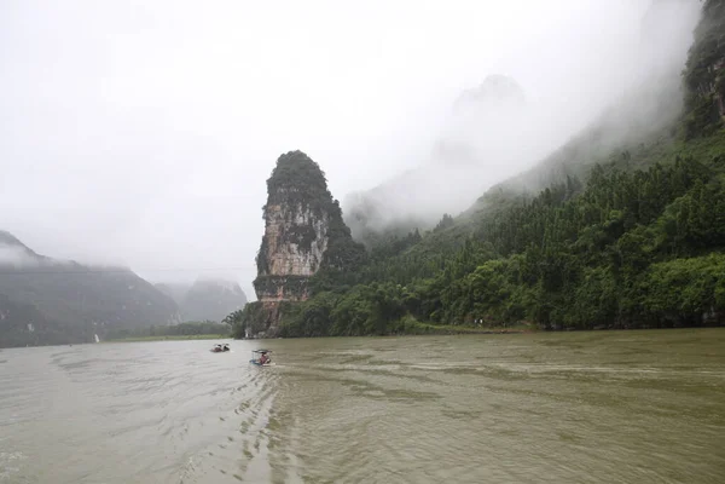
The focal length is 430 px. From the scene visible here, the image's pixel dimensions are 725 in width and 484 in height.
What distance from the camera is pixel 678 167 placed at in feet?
169

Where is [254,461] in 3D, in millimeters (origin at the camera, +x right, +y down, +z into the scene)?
(-2304, 4672, 9172)

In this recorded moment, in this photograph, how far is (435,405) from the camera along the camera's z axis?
518 inches

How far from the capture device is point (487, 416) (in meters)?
11.2

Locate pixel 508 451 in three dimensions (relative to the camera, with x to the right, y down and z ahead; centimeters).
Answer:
(281, 404, 830)

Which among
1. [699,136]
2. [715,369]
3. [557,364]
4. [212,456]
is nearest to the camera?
[212,456]

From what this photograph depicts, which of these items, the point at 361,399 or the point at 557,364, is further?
the point at 557,364

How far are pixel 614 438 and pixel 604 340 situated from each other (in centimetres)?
2423

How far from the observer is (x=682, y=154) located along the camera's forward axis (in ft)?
214

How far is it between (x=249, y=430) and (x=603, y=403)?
9.67 metres

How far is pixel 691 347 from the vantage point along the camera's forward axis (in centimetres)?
2112

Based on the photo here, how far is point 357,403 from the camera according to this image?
14703 mm

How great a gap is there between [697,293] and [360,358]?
2833 cm

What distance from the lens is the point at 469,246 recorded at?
261ft

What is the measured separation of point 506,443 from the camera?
884cm

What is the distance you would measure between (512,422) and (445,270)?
63525 mm

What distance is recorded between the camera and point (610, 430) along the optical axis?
9148 millimetres

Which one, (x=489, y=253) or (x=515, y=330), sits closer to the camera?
(x=515, y=330)

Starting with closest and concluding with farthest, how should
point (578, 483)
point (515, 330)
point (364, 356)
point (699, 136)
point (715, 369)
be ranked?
point (578, 483) → point (715, 369) → point (364, 356) → point (515, 330) → point (699, 136)

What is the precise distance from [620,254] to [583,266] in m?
5.27

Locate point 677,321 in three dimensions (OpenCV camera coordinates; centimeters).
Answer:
(2758, 693, 3772)

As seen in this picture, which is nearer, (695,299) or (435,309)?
(695,299)

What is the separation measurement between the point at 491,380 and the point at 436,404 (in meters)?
4.31
